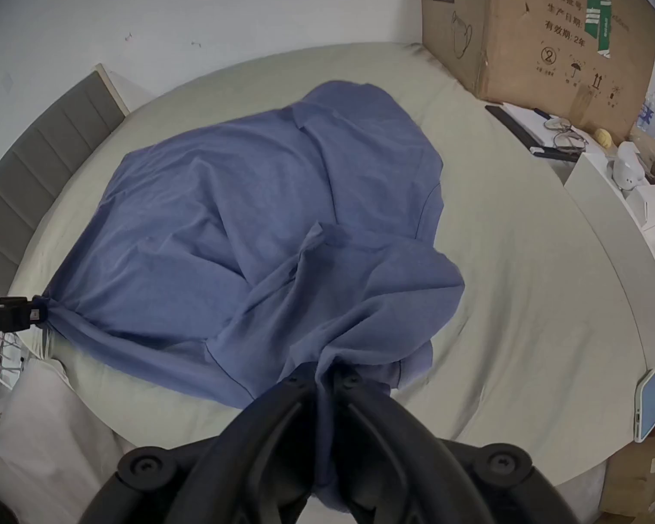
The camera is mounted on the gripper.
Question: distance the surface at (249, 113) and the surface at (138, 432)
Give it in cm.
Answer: 53.3

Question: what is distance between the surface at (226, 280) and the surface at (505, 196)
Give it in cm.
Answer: 31.4

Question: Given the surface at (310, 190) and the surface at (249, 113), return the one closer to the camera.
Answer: surface at (310, 190)

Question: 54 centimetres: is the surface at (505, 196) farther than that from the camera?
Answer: no

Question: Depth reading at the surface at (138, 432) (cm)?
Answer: 16.1

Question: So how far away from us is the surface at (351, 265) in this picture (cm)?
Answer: 19.8

